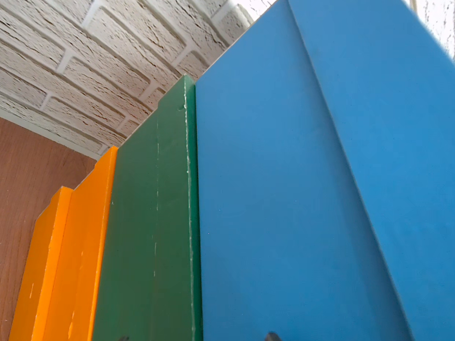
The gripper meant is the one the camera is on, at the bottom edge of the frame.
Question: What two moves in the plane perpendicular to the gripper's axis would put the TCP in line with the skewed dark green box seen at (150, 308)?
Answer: left 1.2 inches, then down 1.5 inches

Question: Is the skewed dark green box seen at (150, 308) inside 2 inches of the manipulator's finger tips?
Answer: no

